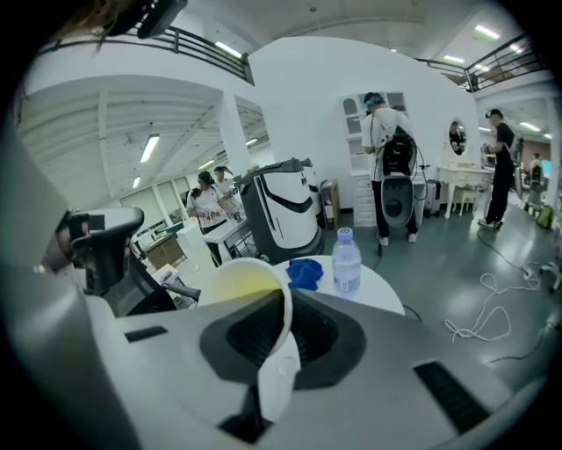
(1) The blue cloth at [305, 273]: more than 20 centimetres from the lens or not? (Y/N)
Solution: Y
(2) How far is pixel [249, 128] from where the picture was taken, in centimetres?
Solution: 329.9 centimetres
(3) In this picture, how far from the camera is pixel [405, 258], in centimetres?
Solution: 102.2 centimetres
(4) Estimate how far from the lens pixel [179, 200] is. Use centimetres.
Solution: 450.2 centimetres
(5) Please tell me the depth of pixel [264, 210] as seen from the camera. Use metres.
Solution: 1.230 metres
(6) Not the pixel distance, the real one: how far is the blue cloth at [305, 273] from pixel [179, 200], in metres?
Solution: 6.171 metres
